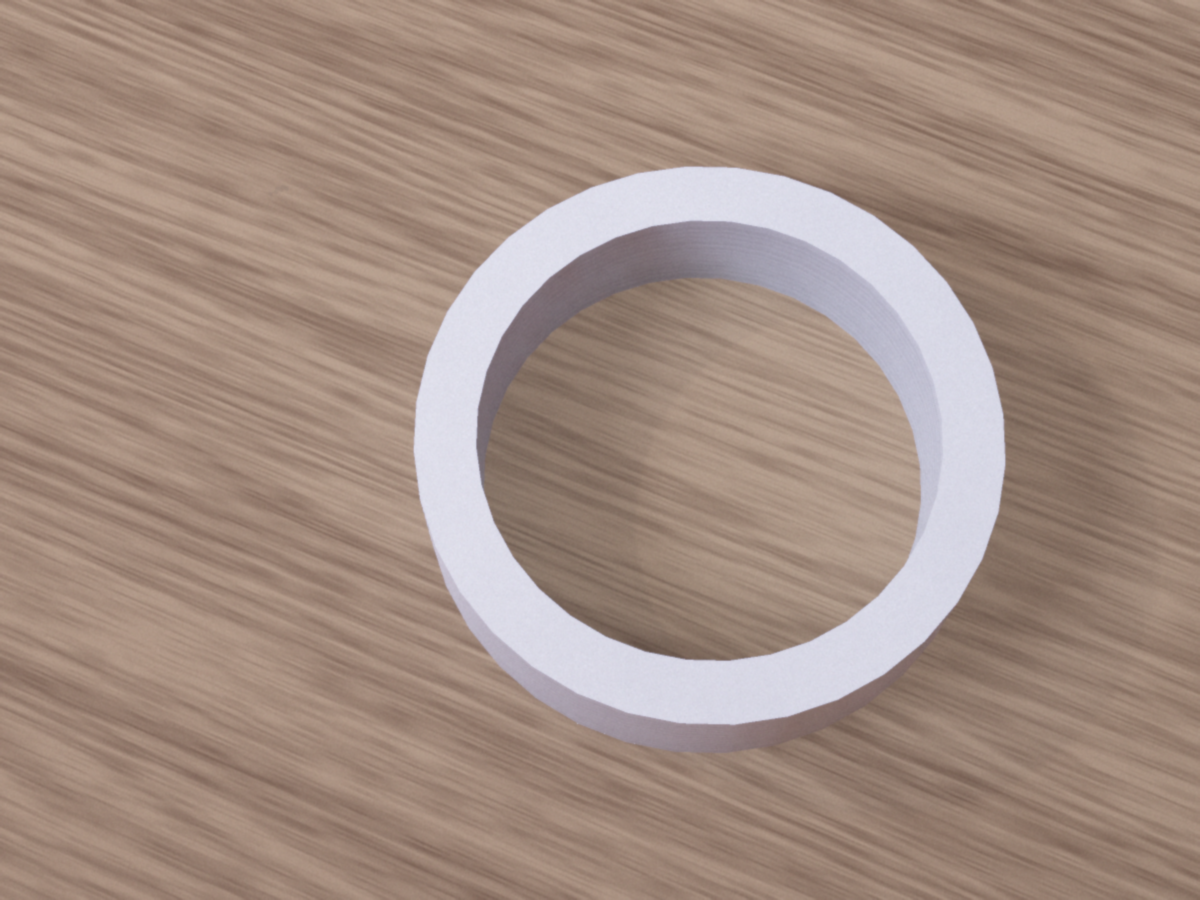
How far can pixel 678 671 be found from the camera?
0.322 m

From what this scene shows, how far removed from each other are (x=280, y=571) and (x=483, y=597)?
45 mm

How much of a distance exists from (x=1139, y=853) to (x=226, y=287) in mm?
185

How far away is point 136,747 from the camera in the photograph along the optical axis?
0.342 meters

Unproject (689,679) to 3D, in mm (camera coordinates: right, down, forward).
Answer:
(14, 36, 322)

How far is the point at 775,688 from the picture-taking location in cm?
32.1

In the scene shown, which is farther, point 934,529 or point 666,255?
point 666,255

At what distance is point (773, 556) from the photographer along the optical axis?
13.90 inches

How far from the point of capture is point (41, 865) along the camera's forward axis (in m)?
0.336

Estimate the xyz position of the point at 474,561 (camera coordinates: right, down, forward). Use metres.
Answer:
(-0.020, 0.018, 0.328)

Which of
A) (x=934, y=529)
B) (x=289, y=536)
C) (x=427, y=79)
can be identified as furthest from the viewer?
(x=427, y=79)

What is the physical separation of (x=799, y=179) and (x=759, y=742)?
10.5 cm

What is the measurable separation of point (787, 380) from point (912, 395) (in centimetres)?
2.3

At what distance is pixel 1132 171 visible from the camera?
0.377 metres

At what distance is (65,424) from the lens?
361 mm

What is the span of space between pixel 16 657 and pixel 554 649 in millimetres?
94

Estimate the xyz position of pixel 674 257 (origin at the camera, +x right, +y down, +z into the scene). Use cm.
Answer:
(1.3, -3.4, 36.1)

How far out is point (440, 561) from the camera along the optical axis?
1.099 feet

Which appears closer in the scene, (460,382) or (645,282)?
(460,382)

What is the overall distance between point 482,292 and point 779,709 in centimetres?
8.5

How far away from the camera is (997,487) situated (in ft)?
1.089

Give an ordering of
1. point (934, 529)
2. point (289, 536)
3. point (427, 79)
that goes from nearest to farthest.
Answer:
point (934, 529) → point (289, 536) → point (427, 79)
